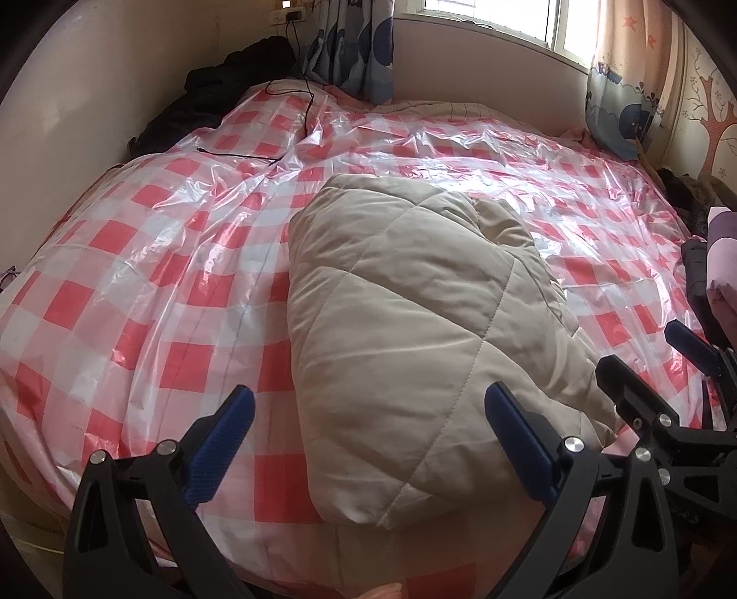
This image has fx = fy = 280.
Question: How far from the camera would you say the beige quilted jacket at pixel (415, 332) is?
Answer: around 16 cm

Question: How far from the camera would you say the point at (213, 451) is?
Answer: around 7 cm

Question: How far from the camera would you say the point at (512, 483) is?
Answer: around 12 cm

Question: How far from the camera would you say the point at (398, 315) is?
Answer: around 17 cm

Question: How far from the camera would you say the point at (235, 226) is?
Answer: around 41 cm

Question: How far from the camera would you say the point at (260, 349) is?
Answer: around 27 cm

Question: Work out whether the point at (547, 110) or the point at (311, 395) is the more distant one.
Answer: the point at (547, 110)

